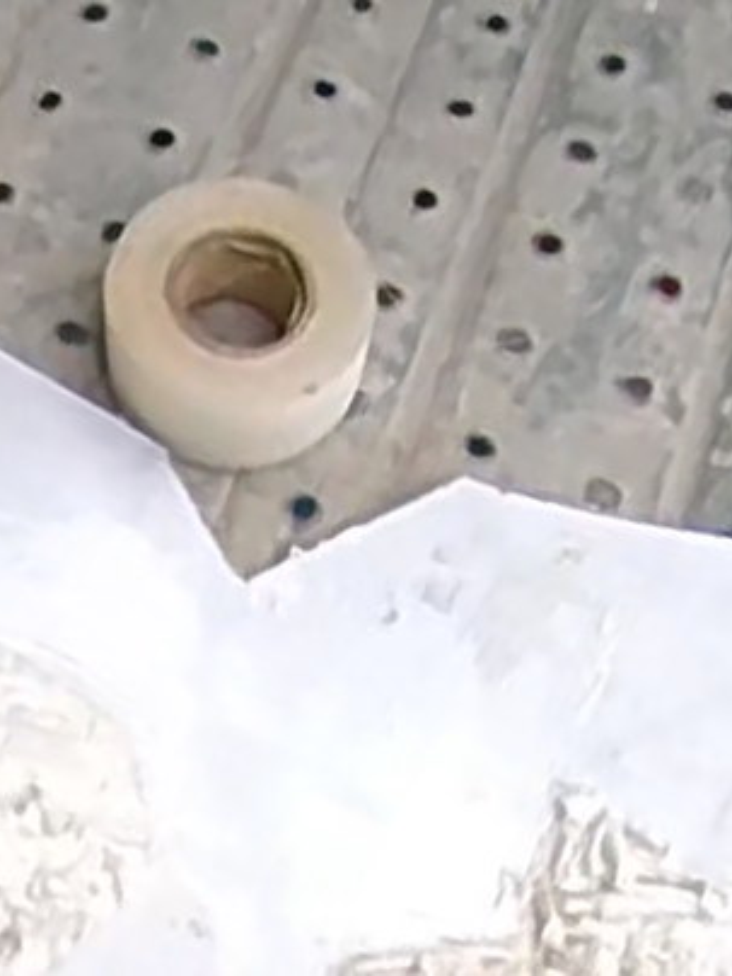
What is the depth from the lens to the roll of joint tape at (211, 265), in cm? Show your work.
Opposite edges: (239, 177), (239, 470)
True size parallel to the image plane: about 11.2 cm
Size in pixels = 470 - 177 = 293 px
Focal length: about 1840 px
Distance from the camera = focal length * true size / size in pixels = 1840 * 11.2 / 293 = 70.3 cm
